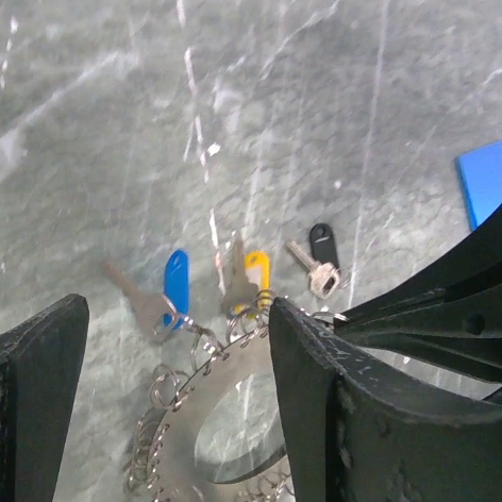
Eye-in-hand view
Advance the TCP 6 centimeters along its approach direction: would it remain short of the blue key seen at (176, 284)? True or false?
true
